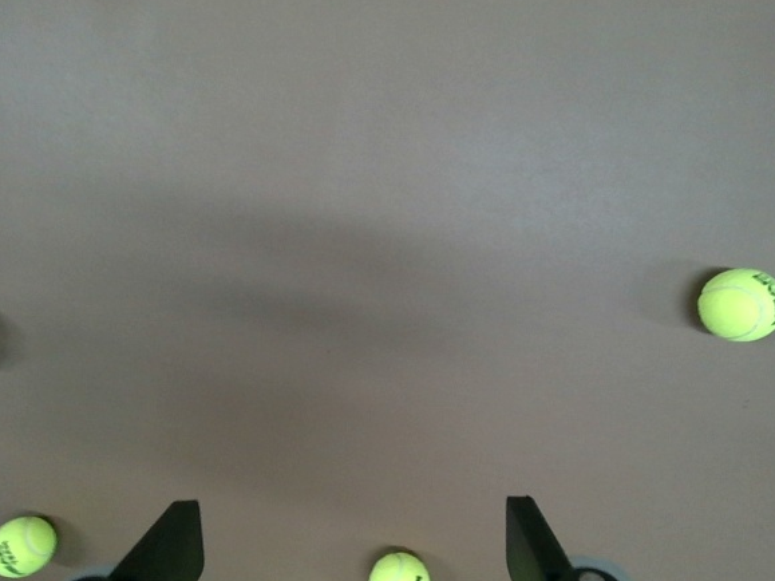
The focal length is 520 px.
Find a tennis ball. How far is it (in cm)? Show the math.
Position in the image: (740, 301)
Edge pixels: (742, 269), (742, 340)
Apparent span = 340 - 269 = 71 px
True span ≈ 6.3 cm
Distance = focal length · true span / apparent span = 520 · 6.3 / 71 = 46.1 cm
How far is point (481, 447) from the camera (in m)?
0.57
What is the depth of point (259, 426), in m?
0.59
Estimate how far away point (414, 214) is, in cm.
52.1
